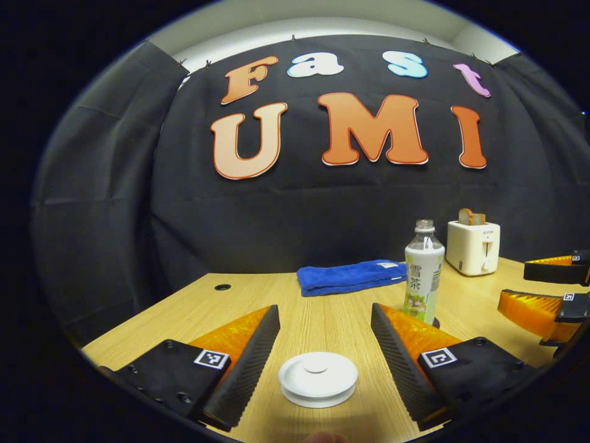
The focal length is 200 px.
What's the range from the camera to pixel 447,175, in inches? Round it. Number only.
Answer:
21
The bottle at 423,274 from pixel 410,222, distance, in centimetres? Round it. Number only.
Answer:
44
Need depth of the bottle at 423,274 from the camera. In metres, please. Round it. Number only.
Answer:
0.22
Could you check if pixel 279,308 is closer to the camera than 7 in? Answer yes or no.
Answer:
no
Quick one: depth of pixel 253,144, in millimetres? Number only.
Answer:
667
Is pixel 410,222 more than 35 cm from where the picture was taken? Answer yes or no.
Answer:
yes
